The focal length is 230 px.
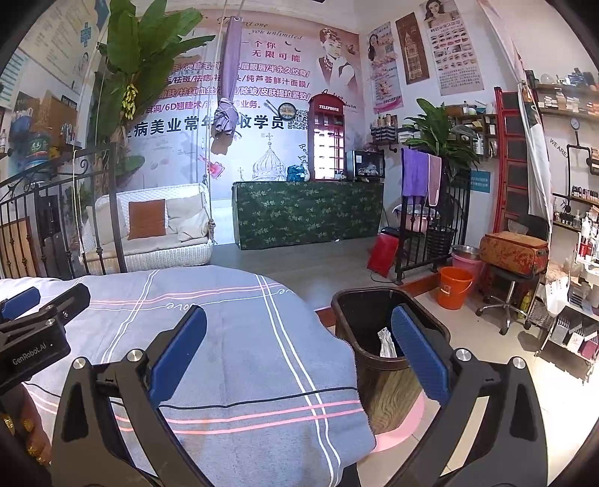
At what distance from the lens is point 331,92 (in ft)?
8.764

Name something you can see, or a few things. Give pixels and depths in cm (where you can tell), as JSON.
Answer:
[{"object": "suitcase", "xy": [513, 255]}, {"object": "sheet", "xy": [232, 337], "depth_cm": 33.6}, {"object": "dark trash bin", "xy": [385, 378], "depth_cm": 32.1}, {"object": "silver wrapper", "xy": [386, 341], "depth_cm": 55.2}, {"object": "orange bucket", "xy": [453, 286], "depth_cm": 133.7}]

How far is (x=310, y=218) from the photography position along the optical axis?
2.535m

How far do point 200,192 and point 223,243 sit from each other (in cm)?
97.2

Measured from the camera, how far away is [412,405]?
0.377 metres

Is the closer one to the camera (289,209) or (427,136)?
(427,136)

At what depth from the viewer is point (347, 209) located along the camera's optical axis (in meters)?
2.686

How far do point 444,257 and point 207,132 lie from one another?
9.140 ft

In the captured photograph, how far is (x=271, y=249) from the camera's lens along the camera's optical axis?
2.426 meters

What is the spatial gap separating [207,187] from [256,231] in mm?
721

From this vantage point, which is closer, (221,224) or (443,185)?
(443,185)

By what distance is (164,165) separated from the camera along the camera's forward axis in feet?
7.180

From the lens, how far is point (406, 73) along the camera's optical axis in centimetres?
202.0

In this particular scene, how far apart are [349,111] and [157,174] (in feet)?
8.647

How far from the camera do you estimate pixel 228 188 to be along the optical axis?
2544 millimetres

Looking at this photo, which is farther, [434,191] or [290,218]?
[290,218]

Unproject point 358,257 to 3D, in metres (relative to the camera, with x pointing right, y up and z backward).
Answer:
(0.548, -0.132, -2.143)

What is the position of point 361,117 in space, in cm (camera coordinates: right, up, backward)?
(87.8, 181.2, -290.3)
